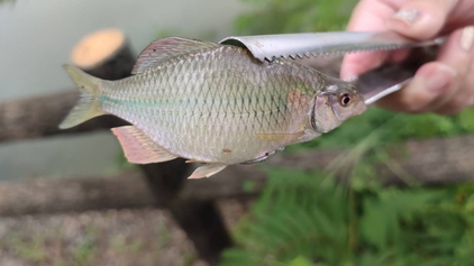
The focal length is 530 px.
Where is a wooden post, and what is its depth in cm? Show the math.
Pixel: (157, 175)
Opposite edges: (92, 34), (216, 263)
Apparent size = √((216 − 92)² + (263 − 34)²) = 260 px
Real size ≈ 52.0 cm
Depth = focal length × real size / apparent size = 530 × 52.0 / 260 = 106.0 cm
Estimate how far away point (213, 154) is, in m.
0.411
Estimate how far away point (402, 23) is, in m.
0.639
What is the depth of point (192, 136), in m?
0.414
